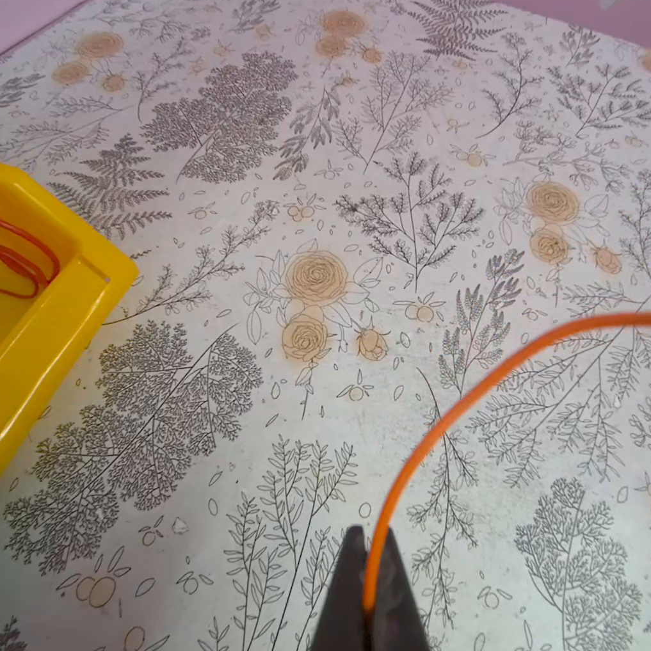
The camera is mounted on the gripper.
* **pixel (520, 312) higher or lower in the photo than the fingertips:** higher
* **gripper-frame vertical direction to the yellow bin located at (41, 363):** down
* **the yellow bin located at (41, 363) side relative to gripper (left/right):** left
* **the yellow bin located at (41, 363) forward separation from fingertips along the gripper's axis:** 107mm
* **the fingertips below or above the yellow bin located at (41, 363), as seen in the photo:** below
